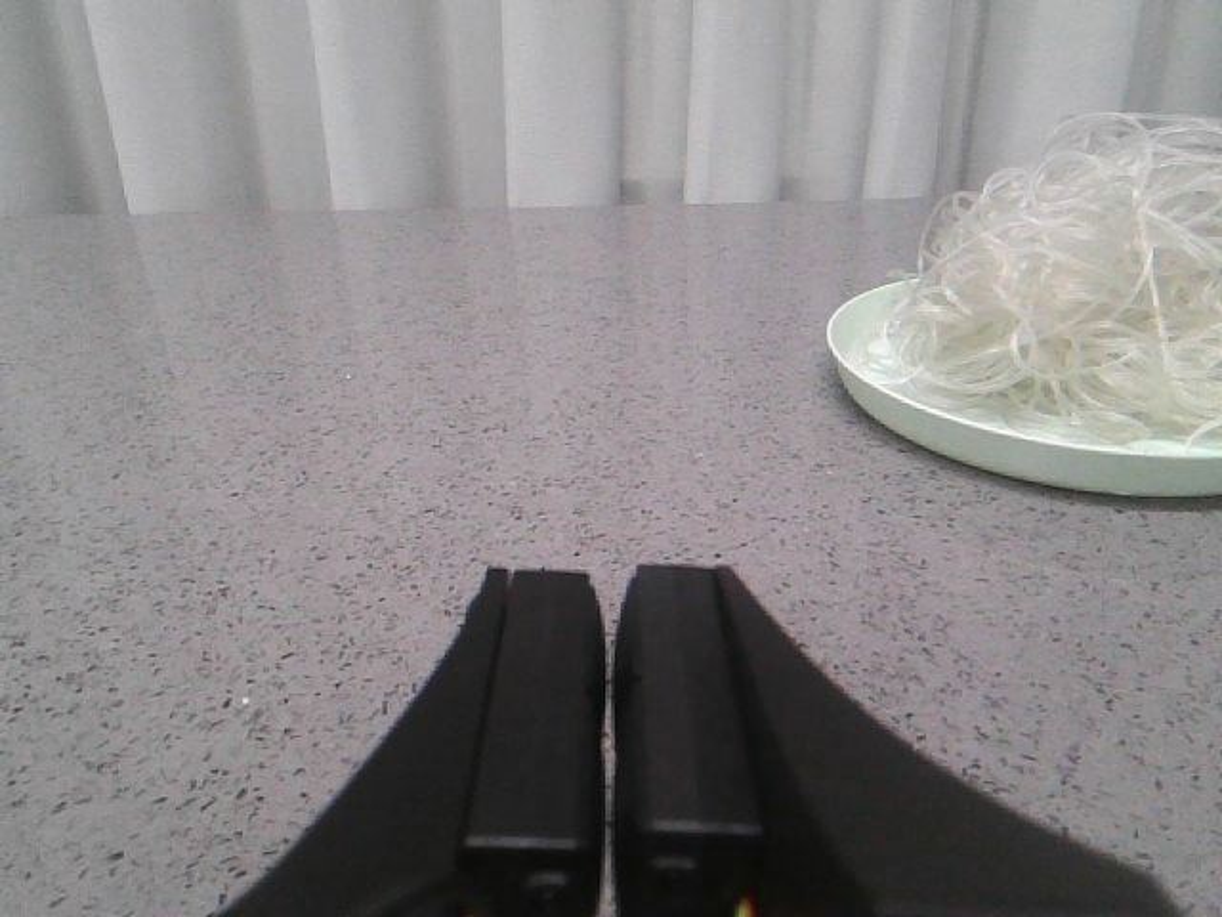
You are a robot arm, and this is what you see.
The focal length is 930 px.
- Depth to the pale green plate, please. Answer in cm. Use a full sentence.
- The camera is separated from the pale green plate by 28.8 centimeters.
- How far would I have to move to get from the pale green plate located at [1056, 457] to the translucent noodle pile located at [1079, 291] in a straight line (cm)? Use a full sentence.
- The translucent noodle pile located at [1079, 291] lies at a distance from the pale green plate located at [1056, 457] of about 6.4 centimeters.
